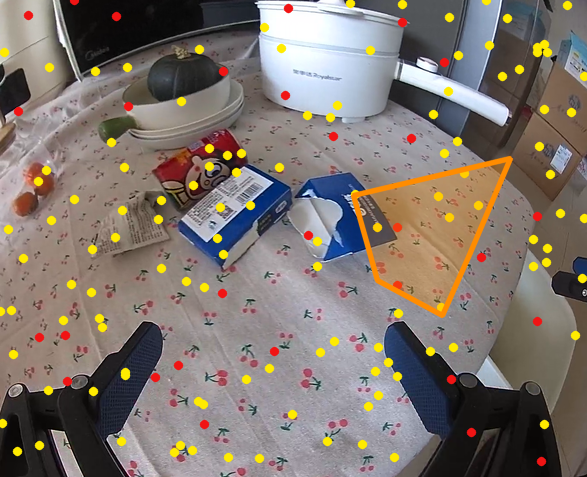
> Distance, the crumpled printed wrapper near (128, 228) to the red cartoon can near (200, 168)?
87 millimeters
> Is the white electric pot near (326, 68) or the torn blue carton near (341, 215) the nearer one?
The torn blue carton
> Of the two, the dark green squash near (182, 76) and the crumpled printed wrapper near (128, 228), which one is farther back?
The dark green squash
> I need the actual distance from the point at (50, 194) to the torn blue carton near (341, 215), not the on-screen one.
399 millimeters
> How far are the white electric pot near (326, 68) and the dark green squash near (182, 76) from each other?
183 millimeters
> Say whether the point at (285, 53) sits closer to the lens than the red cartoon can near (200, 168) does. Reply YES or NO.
NO
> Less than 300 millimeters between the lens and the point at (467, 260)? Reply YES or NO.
YES
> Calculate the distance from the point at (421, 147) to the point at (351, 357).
317 millimeters
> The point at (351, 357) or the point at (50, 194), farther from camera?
The point at (50, 194)
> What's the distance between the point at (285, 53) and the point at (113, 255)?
326 millimeters
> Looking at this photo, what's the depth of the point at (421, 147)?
349 millimeters
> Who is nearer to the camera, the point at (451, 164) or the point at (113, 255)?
The point at (113, 255)
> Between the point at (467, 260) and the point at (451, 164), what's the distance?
174 millimeters
